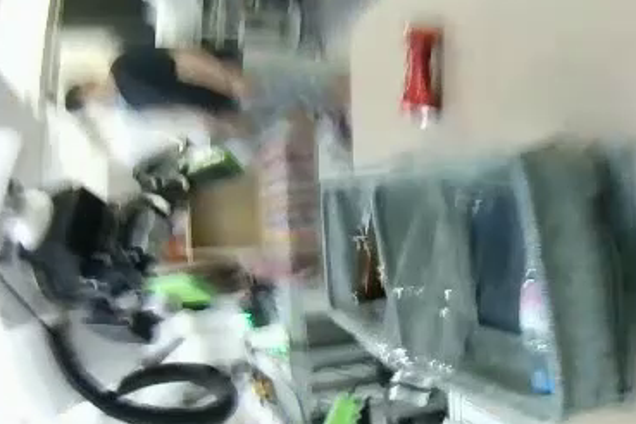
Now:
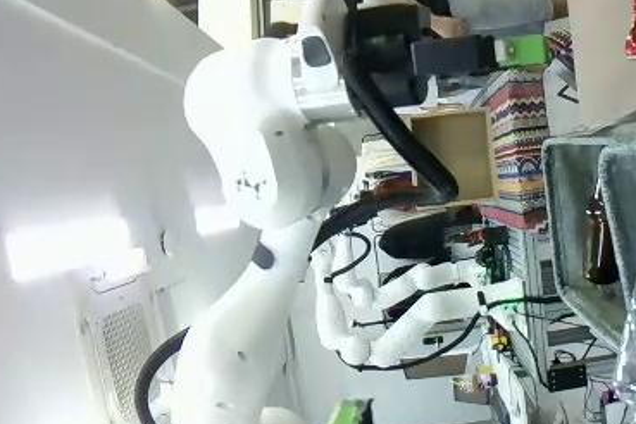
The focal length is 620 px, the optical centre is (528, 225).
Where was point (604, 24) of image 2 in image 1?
[380, 95]
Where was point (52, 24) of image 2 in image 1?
out of view
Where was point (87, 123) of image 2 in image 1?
out of view
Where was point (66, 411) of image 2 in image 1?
out of view
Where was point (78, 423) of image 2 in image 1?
out of view
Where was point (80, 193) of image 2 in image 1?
out of view
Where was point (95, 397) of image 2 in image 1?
out of view
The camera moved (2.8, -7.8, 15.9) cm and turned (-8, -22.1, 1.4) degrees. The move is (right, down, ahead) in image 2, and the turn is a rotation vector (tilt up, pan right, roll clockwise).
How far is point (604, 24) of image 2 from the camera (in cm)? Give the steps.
Same point in image 1: (380, 95)
Lens distortion: too large to triangulate
Depth ~ 77.5 cm
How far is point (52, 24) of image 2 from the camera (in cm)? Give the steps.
Same point in image 1: out of view, so can't triangulate
Depth ~ 204.6 cm
